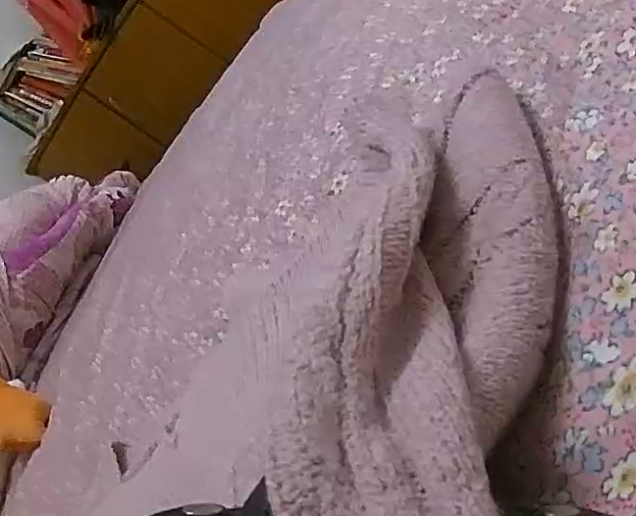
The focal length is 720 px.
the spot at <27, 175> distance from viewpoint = 262 centimeters
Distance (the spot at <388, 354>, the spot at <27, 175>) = 275 centimeters
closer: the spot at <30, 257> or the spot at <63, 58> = The spot at <30, 257>
